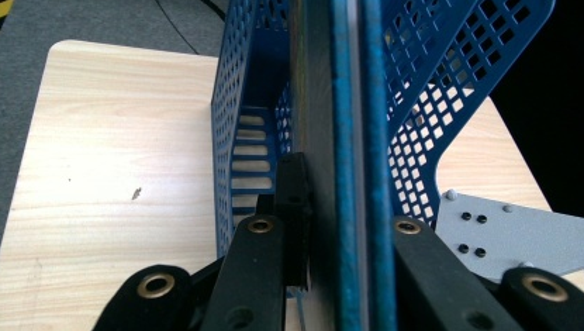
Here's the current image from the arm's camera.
Operator: From where this photo was taken, how far away is the point at <223, 196>?
Robot: Measured from the camera, the point at <223, 196> is 0.306 m away.
Operator: i need the depth for the point at <241, 165>
Robot: The point at <241, 165> appears at a camera distance of 0.393 m.
Operator: the point at <28, 154> vs the point at <473, 204>, which is further away
Robot: As for the point at <28, 154> and the point at <473, 204>, the farther away is the point at <28, 154>.
Operator: What is the depth value of the point at <446, 306>?
Robot: The depth at the point at <446, 306> is 0.051 m.
Operator: Tell me the distance from the camera to the point at <13, 219>.
Robot: The estimated depth of the point at <13, 219> from the camera is 0.290 m.
Operator: What's the range from the camera to the point at <414, 72>?
Robot: The photo places the point at <414, 72> at a depth of 0.288 m.
